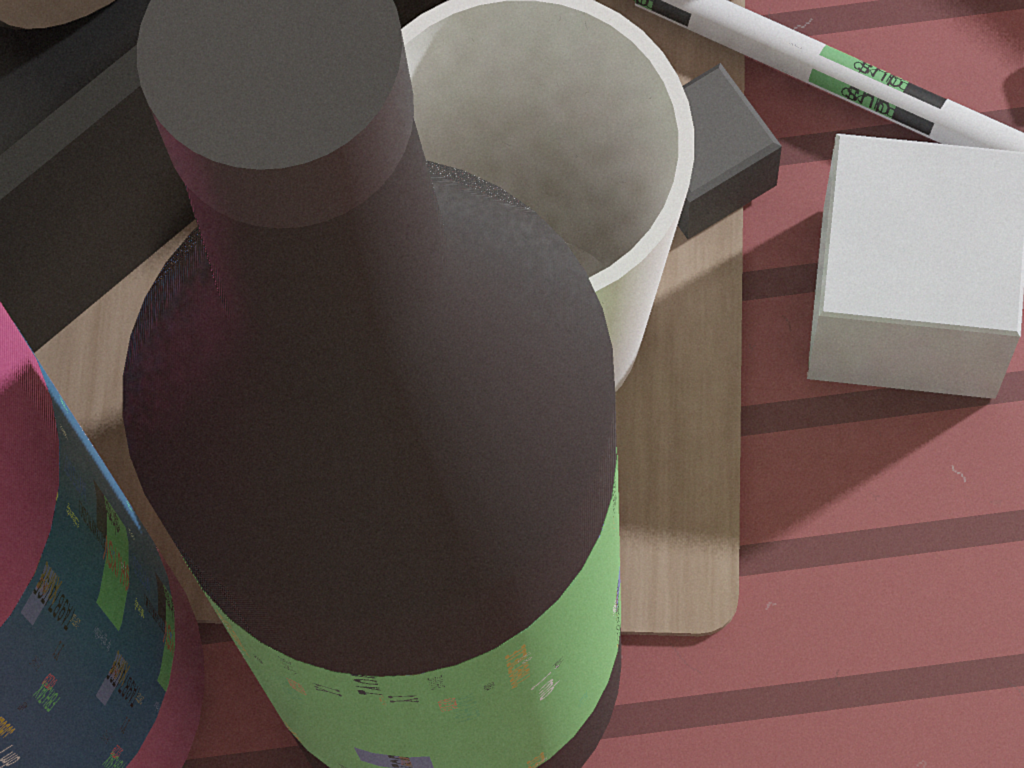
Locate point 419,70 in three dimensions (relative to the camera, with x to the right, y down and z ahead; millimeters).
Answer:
(-18, -63, 527)

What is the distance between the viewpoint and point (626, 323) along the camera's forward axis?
1.770 ft

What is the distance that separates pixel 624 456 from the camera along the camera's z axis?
59.4cm

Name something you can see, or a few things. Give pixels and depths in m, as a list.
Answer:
- bottle [373,404]: 0.358 m

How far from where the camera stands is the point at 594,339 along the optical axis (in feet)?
1.309

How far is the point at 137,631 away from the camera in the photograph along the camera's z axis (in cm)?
50.6

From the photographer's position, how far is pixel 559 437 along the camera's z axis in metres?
0.388

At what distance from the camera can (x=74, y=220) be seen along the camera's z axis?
57.4 centimetres

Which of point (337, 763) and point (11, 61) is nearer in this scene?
point (337, 763)

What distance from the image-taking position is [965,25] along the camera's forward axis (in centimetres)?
62.8

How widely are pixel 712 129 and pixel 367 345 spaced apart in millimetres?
259

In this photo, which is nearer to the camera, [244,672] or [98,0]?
[244,672]

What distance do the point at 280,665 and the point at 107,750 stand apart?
0.090 metres

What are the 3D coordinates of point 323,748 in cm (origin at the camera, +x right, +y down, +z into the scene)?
(-3.6, 7.1, 51.0)

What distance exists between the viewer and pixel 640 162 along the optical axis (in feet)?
1.795

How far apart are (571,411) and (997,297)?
0.196 m

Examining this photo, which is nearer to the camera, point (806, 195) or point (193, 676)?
point (193, 676)

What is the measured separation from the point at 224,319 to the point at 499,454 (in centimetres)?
4.7
